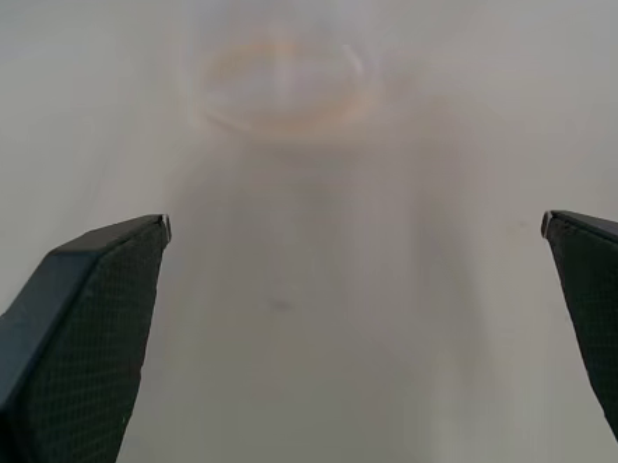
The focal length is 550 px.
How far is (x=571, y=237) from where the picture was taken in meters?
0.091

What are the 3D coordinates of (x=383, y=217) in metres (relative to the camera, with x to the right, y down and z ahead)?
(0.027, -0.005, 0.195)

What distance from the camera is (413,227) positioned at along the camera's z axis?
19.1cm

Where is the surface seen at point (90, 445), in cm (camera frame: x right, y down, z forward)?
(-2.7, 2.6, 7.0)

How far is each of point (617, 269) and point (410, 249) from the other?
0.353 feet

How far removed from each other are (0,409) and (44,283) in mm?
18

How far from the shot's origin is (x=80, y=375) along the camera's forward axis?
6.8cm

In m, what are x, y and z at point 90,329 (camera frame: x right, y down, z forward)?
(-0.027, 0.012, 0.070)

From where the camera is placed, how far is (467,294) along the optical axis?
171 millimetres

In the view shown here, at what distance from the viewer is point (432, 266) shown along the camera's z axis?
17.9 cm

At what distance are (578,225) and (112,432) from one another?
77mm

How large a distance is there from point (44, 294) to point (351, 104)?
19.4cm

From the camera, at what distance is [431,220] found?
0.634 ft

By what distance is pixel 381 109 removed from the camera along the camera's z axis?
0.240m

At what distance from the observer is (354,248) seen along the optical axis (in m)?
0.185

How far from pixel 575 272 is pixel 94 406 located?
7.6 cm

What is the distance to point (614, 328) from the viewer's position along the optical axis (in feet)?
0.256
